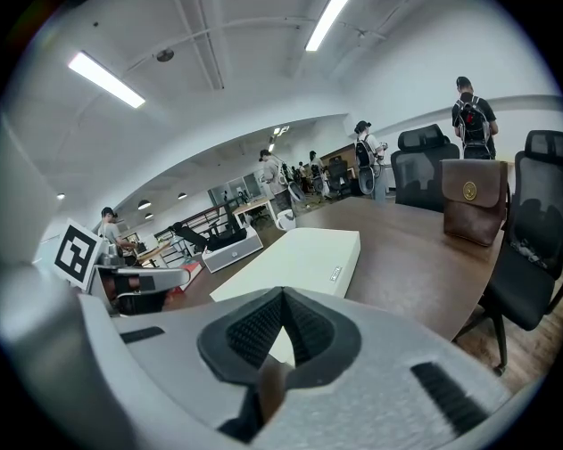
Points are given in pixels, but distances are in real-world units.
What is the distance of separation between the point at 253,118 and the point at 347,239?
303.5 centimetres

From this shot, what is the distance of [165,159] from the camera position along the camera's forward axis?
2123mm

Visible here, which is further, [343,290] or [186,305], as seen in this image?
[186,305]

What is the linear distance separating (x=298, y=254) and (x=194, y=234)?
236.9 centimetres

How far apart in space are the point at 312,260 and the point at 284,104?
3.31 m

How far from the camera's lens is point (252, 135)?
254.2 cm

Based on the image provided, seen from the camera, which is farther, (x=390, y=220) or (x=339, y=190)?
(x=339, y=190)

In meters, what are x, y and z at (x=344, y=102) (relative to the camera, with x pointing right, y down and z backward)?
(1.570, -3.041, -2.396)

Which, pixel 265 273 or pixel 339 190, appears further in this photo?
pixel 339 190

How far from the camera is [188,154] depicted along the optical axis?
86.82 inches

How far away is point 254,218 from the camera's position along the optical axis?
425.7 centimetres

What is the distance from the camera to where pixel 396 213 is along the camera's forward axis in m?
0.42

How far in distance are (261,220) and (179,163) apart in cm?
273.5

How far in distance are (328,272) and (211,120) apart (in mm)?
3268

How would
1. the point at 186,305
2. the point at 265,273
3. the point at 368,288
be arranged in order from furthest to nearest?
the point at 186,305, the point at 265,273, the point at 368,288

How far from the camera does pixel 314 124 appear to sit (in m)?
3.90

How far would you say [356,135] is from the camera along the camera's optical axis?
2754mm

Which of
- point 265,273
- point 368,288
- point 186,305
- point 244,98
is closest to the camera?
point 368,288

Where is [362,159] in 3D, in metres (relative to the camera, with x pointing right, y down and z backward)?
(1.327, -1.058, -1.854)

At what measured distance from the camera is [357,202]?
679 millimetres

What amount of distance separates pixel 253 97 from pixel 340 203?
303.1 centimetres

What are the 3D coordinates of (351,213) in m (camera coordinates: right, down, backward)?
(0.328, -0.053, -0.580)

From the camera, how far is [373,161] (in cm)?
177.7
